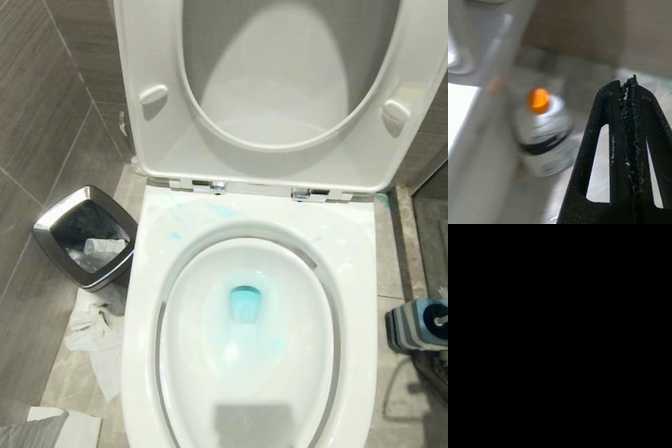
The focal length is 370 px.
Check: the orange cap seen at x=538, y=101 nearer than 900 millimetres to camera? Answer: Yes.
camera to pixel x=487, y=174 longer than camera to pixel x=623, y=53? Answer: No.
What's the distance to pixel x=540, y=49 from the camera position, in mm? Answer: Along the camera's viewing axis, pixel x=540, y=49 is 869 millimetres out.
